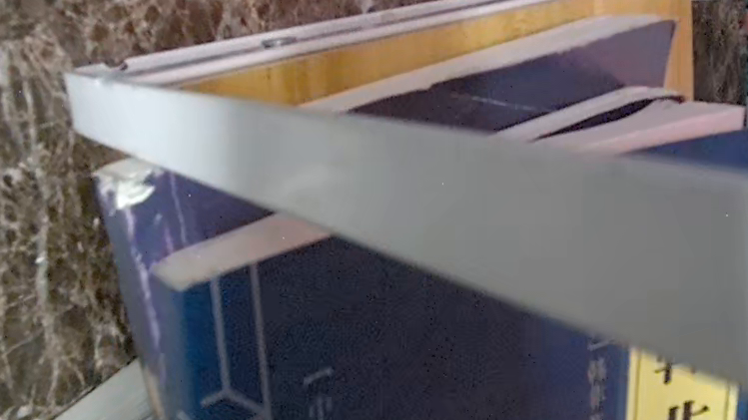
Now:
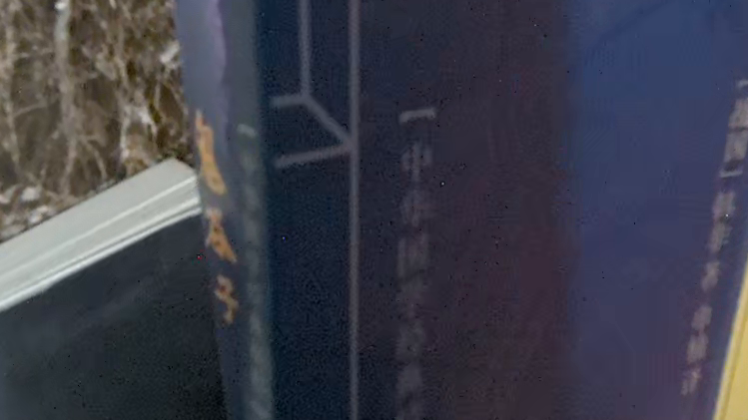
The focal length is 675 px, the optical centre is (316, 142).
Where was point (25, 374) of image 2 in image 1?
out of view
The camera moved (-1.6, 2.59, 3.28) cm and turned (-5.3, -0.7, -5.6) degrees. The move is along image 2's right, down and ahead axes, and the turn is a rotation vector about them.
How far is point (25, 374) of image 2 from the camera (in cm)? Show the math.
In image 1: out of view, so can't triangulate
Depth ≈ 10.4 cm
